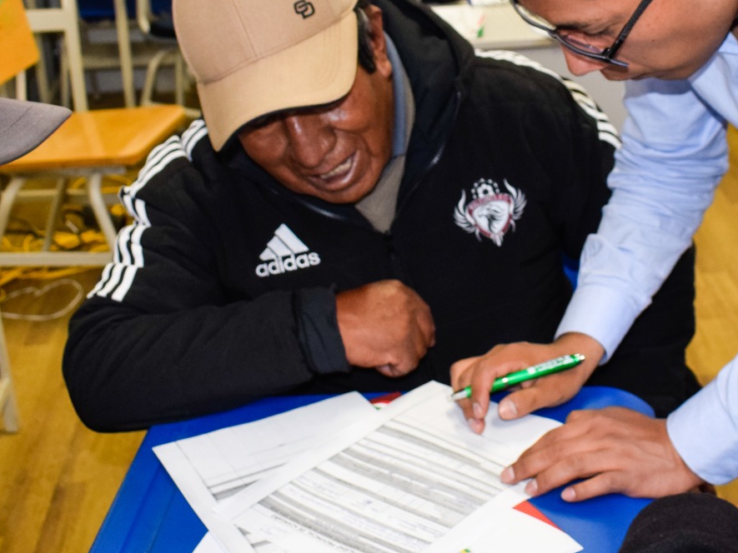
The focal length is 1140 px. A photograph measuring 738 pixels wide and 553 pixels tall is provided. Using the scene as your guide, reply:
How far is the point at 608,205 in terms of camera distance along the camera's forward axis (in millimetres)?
1707

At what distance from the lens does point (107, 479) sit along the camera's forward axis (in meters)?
2.91

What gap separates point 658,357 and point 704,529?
74 cm

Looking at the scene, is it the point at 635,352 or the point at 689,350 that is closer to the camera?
the point at 635,352

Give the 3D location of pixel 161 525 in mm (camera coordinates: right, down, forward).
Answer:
(-221, 270, 1297)

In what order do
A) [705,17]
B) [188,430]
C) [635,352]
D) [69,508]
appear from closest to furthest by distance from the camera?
1. [705,17]
2. [188,430]
3. [635,352]
4. [69,508]

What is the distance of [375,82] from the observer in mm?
1671

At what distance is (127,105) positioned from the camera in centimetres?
536

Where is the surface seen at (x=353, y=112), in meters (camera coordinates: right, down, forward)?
(-0.02, -0.23, 1.61)

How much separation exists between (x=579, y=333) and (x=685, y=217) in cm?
25

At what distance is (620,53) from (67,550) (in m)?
1.85

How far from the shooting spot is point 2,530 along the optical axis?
2.75 meters

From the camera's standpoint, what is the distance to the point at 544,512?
4.01 ft

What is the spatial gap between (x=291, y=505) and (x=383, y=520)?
113 millimetres

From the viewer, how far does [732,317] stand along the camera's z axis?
330 centimetres

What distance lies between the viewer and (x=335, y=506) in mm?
1264

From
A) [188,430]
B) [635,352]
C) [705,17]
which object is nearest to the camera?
[705,17]

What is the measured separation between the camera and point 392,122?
1.74 meters

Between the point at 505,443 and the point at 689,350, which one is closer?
the point at 505,443

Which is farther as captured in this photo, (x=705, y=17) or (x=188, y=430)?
(x=188, y=430)

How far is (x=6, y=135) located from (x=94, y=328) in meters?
0.39

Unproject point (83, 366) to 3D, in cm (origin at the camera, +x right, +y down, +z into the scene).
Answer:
(-37, 12, 157)

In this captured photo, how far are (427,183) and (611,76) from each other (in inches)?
17.7
